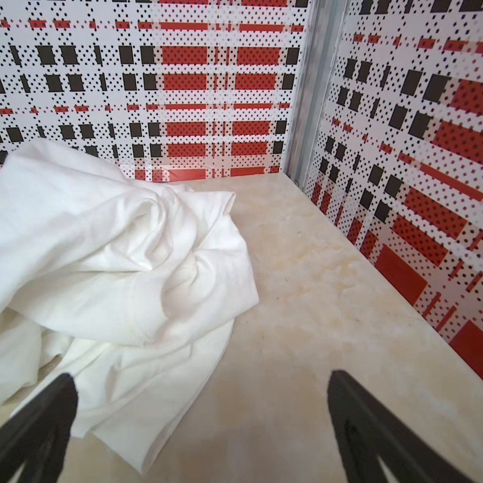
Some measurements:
the white cloth at [89, 265] side relative to gripper (left/right): Left.
fingertips to the white cloth at [89, 265] along approach axis: 9 centimetres.
